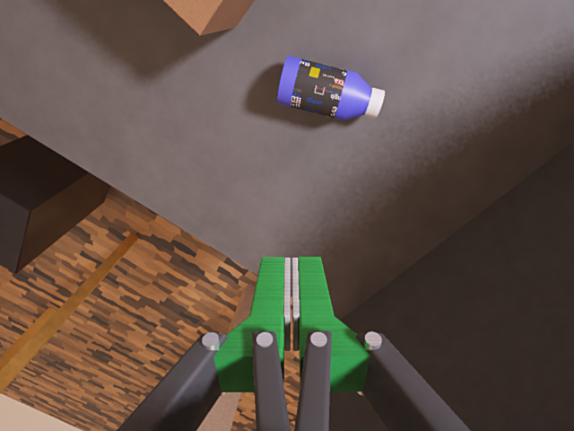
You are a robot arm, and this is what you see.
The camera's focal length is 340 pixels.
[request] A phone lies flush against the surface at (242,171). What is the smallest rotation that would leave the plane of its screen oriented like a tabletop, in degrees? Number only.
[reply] 0
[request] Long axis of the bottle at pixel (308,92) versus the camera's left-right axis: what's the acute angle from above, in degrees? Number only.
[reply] 12
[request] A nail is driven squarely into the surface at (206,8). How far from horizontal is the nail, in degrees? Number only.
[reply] 90
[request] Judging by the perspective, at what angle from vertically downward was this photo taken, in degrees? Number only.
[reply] 34
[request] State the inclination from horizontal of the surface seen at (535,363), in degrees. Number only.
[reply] 90
